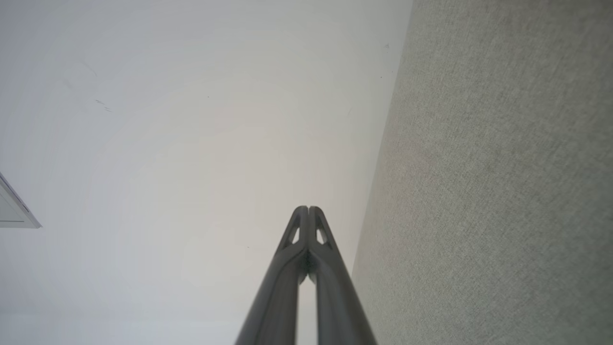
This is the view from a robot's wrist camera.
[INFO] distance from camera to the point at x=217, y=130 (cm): 51
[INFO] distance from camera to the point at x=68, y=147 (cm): 49
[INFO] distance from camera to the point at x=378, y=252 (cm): 36
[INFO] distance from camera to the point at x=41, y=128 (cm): 47
